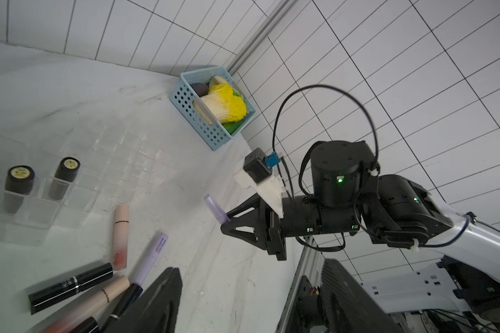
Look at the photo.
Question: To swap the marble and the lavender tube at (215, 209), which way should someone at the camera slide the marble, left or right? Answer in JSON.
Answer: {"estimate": "right"}

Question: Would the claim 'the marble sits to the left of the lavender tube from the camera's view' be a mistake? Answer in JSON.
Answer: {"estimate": "no"}

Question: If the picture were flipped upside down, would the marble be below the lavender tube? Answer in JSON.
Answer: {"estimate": "yes"}

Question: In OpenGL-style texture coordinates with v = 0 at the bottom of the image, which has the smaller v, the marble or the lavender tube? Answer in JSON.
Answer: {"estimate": "the lavender tube"}

